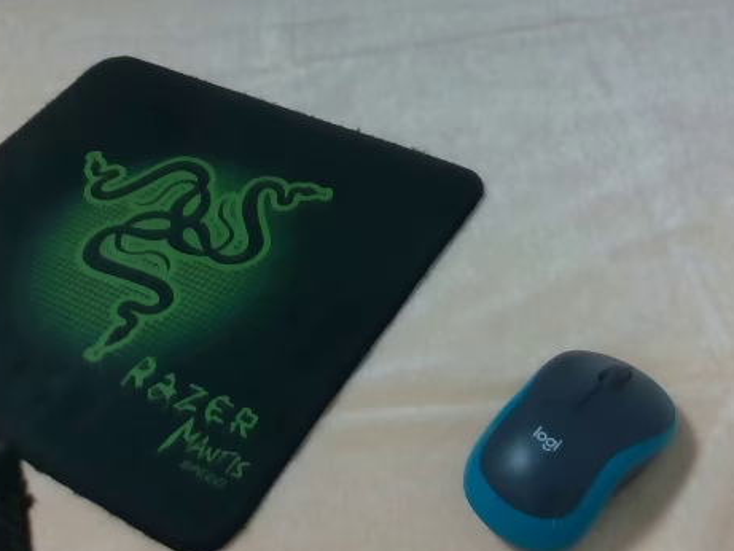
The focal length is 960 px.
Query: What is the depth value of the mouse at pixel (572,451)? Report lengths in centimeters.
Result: around 36.8 cm
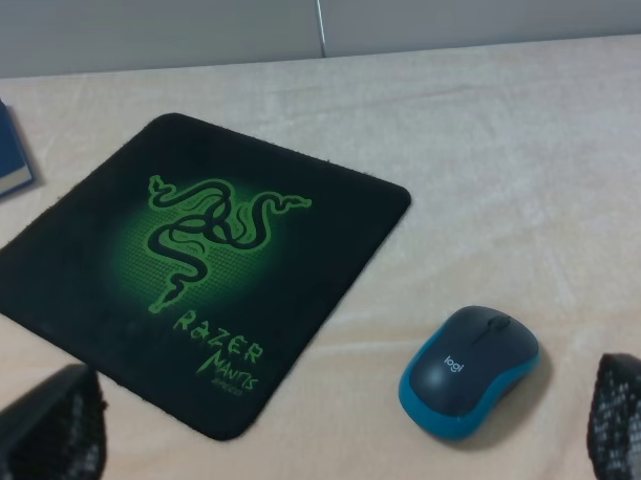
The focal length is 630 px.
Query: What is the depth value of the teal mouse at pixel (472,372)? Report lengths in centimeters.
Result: around 36.4 cm
